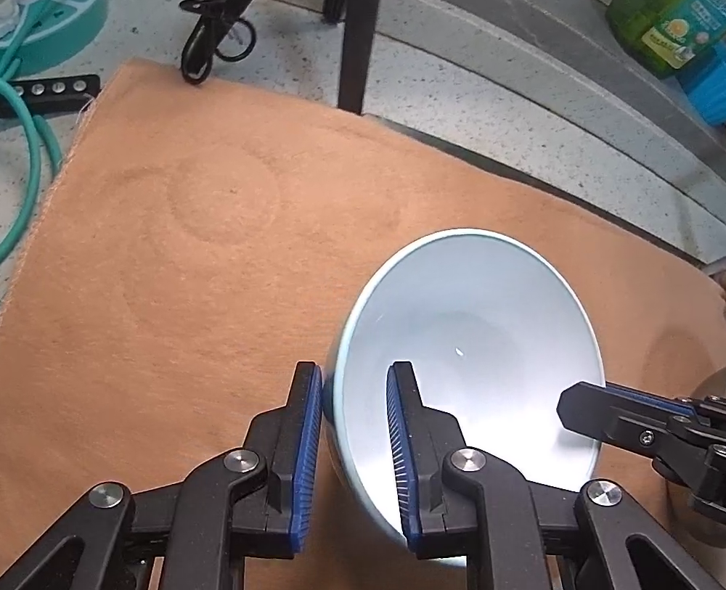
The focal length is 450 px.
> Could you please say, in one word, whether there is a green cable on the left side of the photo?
Yes
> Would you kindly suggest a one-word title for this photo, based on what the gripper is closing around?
Bowl
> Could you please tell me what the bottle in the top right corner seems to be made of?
Green see-through plastic or glass
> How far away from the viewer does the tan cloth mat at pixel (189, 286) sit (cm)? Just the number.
18.2
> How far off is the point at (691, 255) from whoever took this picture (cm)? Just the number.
41.1
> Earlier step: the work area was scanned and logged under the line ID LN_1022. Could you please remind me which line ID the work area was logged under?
LN_1022
